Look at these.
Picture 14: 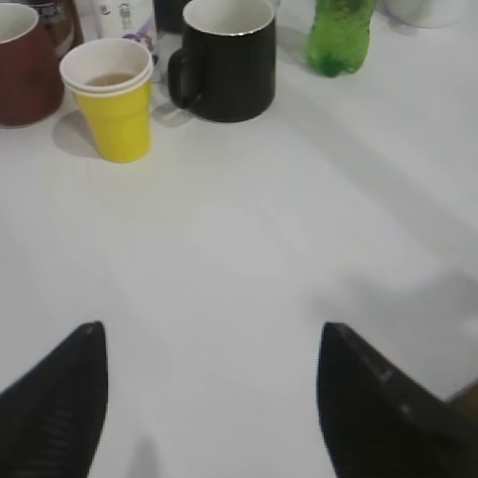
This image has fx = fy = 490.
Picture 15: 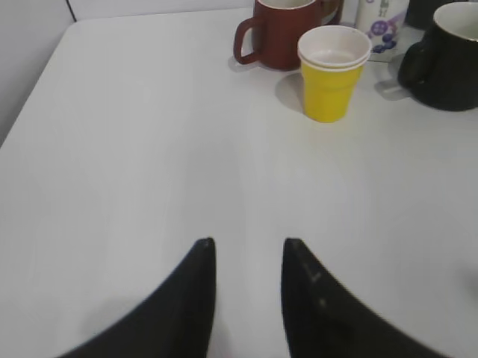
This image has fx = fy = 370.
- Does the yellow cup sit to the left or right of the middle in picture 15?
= right
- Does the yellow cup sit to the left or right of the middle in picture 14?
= left
